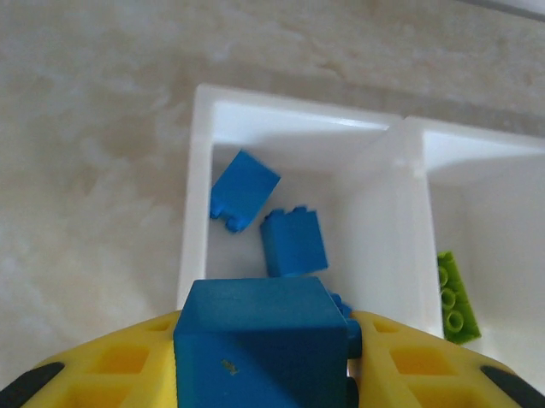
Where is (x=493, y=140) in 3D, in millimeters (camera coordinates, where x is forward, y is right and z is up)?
(213, 140, 40)

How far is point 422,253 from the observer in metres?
0.180

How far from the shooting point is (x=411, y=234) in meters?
0.181

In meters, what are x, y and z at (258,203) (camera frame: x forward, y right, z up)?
(0.211, -0.009, 0.001)

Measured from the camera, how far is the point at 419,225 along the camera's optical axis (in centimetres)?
18.4

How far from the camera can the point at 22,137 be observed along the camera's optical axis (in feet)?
0.712

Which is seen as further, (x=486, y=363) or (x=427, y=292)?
(x=427, y=292)

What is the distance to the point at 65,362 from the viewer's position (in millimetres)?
63

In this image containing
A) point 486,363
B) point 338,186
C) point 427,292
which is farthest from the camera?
point 338,186

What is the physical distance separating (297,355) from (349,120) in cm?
14.6

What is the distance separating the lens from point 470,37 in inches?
13.83

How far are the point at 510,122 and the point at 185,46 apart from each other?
0.316 m

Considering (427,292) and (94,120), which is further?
(94,120)

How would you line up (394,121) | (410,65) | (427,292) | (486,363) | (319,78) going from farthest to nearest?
(410,65), (319,78), (394,121), (427,292), (486,363)

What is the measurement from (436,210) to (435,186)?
2.1cm

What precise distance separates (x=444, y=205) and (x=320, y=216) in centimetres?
11.2

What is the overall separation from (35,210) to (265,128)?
0.154 m

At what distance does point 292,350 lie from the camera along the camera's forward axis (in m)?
0.075

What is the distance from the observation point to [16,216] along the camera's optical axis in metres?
0.205

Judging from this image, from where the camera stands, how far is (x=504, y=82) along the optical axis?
13.67 inches

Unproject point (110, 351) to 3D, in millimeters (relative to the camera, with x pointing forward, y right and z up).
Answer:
(70, -34, -31)

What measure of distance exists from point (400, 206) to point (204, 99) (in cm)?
11.9

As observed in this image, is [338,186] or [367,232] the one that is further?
[338,186]
